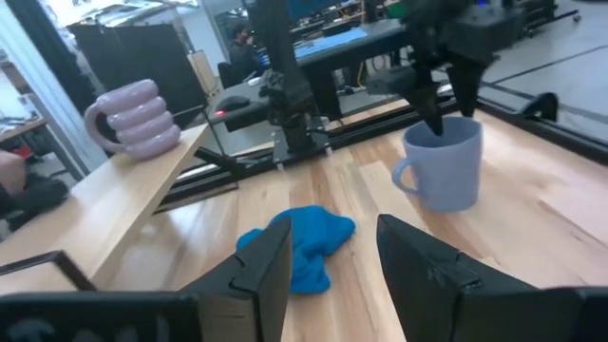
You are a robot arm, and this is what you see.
If the grey-blue mug at (442,160) and the lilac mug at (134,107) swapped places, which way would the lilac mug at (134,107) have to move across the image, left or right? -> Right
With x increasing to the right across the image, is the x-coordinate of the grey-blue mug at (442,160) greater than that of the lilac mug at (134,107)? -> Yes
